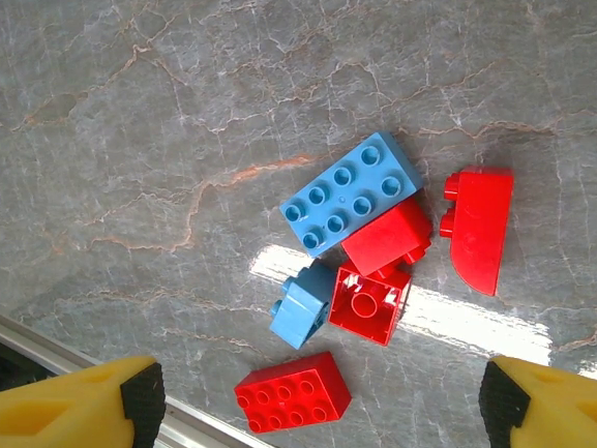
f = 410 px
Query: Is the blue brick at (374,178) off the gripper's direction of travel by a distance greater than 40 millimeters? True or false?
Result: false
Query: what's the camera-frame offset from the blue brick at (374,178) to the red lego at (302,391) (left/right, up/down, forward/back)?
Result: 34 millimeters left, then 112 millimeters down, then 39 millimeters forward
